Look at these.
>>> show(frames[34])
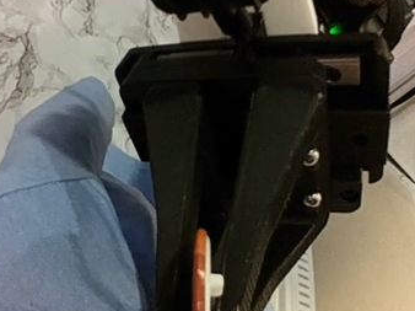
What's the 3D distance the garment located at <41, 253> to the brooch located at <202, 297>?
The distance is about 0.049 metres.
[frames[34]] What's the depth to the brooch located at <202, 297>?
Around 0.088 metres.
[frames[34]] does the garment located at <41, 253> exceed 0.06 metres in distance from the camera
yep
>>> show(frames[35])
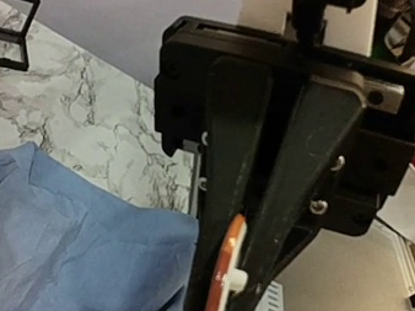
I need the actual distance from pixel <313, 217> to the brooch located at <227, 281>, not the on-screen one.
~0.064 metres
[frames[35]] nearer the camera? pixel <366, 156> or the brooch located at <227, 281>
The brooch located at <227, 281>, it seems.
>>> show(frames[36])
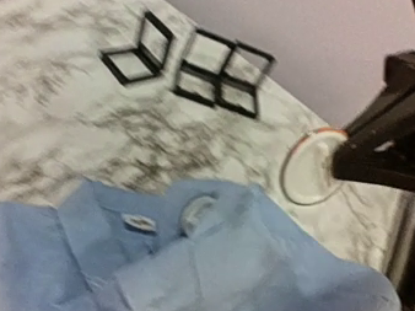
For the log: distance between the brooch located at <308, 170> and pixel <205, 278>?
About 0.151 metres apart.
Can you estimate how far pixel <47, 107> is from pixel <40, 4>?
About 0.241 metres.
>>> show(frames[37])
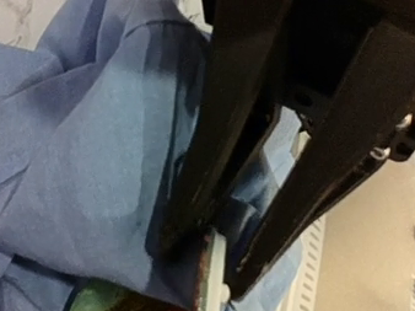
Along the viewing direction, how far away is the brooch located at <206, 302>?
About 0.083 metres.
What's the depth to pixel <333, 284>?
The depth is 0.427 metres.
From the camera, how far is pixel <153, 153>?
Estimated at 0.108 metres.
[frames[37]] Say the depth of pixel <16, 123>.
About 0.134 metres.
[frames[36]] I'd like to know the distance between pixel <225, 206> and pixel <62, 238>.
approx 0.158 metres
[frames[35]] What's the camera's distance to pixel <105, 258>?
Somewhere near 0.406 metres.
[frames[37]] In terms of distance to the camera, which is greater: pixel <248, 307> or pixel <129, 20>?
Pixel <248, 307> is the more distant one.
